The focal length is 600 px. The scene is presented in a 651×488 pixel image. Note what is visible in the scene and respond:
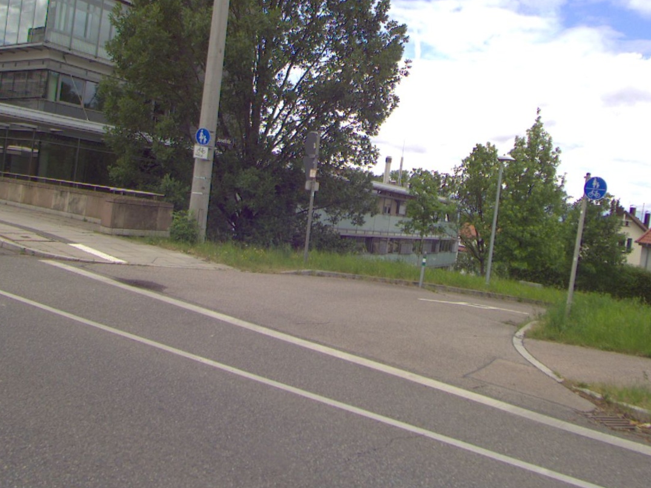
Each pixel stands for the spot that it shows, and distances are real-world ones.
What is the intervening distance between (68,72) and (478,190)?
21648 millimetres

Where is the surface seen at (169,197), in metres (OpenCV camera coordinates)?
(-4.45, -1.28, 17.04)

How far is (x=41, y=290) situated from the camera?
816 cm

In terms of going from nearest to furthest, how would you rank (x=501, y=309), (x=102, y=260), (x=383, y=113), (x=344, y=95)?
(x=102, y=260) → (x=501, y=309) → (x=344, y=95) → (x=383, y=113)

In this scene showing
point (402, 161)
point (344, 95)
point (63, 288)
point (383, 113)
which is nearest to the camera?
point (63, 288)

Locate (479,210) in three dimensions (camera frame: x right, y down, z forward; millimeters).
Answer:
(8608, -1817, 33245)

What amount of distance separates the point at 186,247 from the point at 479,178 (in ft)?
73.4

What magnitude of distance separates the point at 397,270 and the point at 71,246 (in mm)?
8230

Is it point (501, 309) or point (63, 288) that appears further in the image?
point (501, 309)

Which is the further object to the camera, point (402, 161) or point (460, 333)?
point (402, 161)

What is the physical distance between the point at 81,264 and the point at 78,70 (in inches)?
825

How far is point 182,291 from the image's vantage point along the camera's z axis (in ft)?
31.6

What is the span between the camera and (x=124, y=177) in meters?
19.5

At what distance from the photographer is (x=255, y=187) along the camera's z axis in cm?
1738

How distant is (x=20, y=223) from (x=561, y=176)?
74.8ft

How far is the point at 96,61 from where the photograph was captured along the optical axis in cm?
2838

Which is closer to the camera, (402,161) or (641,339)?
(641,339)

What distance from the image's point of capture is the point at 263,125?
1742cm

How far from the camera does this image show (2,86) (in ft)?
99.4

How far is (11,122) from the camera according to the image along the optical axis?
25.3 metres

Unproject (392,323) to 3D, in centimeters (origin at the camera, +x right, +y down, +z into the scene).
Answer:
(105, 120, 949)

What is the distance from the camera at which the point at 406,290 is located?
1459 cm

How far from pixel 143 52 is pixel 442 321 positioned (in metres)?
12.5
